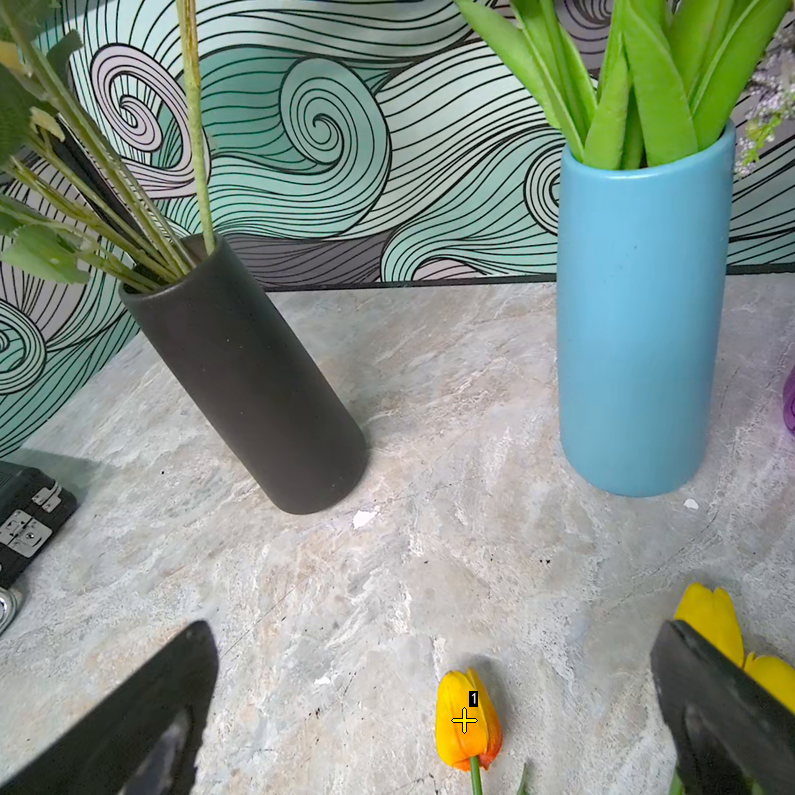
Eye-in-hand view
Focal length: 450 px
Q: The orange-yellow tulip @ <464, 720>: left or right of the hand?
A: Right.
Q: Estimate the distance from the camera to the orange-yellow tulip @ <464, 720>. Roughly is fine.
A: Approximately 0.24 m.
